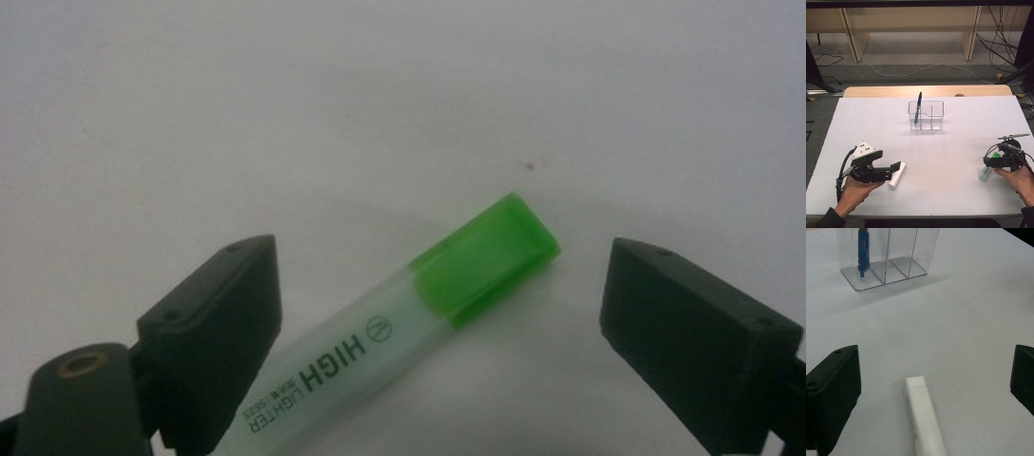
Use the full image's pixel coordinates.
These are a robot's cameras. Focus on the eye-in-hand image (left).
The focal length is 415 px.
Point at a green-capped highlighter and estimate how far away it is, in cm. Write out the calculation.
Location: (400, 331)
Endpoints: (353, 303), (401, 371)
Apparent size = √((401 - 353)² + (371 - 303)²) = 83 px
Physical size ≈ 2.4 cm
Depth = focal length · physical size / apparent size = 415 · 2.4 / 83 = 12.0 cm
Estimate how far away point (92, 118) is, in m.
0.158
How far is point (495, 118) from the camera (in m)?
0.148
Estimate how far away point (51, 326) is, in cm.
13.7
